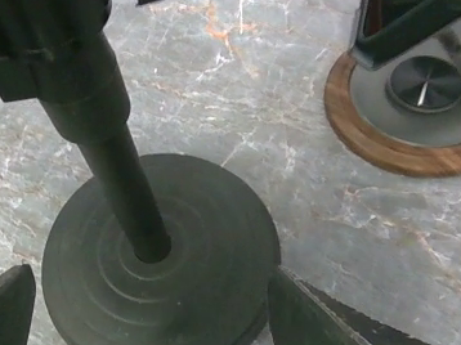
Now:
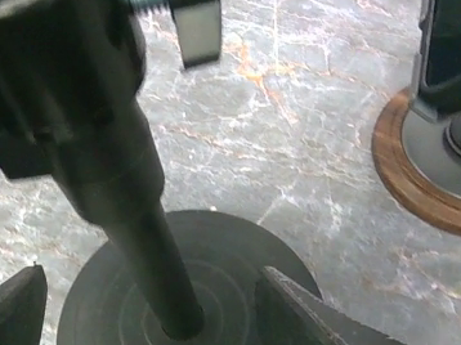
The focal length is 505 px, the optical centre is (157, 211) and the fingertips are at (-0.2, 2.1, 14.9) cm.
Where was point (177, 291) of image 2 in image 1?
[147, 218]
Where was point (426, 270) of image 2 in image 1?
[367, 203]
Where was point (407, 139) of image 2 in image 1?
[355, 90]
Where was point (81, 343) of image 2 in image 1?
[64, 269]
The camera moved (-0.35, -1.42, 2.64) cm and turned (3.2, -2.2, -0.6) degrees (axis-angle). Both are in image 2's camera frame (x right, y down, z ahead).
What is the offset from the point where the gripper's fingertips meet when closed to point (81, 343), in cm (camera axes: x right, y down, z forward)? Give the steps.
Same point in image 1: (64, 269)
Lens distortion: small
Corrected for the turn = (64, 269) rotated by (-3.2, 2.2, 0.6) degrees = (83, 296)
Disparity in y = 296 - 343 = -47 px
Pixels from centre = 296 - 211 = 85 px
Depth = (focal length · move down - pixels from centre · move ahead) / disparity = (505 · (-1.42) - 85 · 2.64) / (-47) = (-717.1 - 224.4) / (-47) = -941.5 / (-47) = 20.0 cm
Right of the camera = (x - centre x) · depth / focal length = (81 - 157) · 20.0 / 505 = -3.0 cm
Down from the camera = (y - centre y) · depth / focal length = (343 - 211) · 20.0 / 505 = 5.2 cm
Offset = (right, down, depth) - fingertips = (-3.0, 5.2, 20.0) - (-0.2, 2.1, 14.9) = (-2.8, 3.1, 5.1) cm
Between the fingers? no
